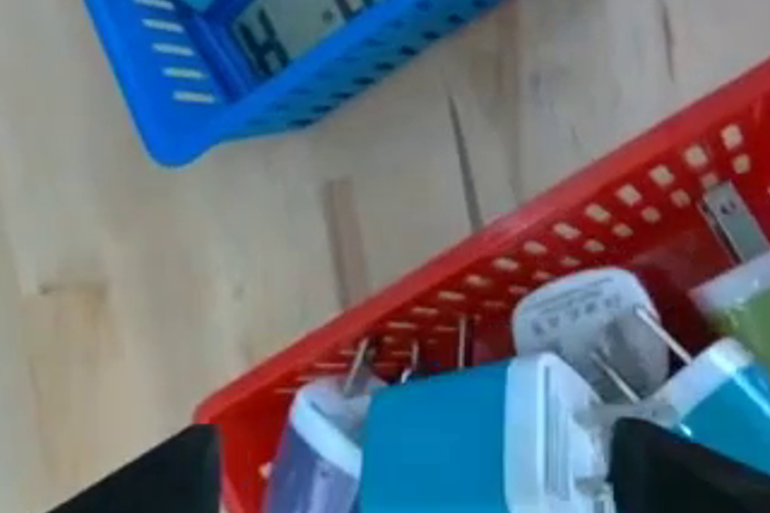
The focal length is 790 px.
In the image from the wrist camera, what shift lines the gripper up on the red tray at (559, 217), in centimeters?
Move the gripper 2.8 cm right and 2.4 cm up.

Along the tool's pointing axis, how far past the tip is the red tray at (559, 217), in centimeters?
Still 5.5 cm.

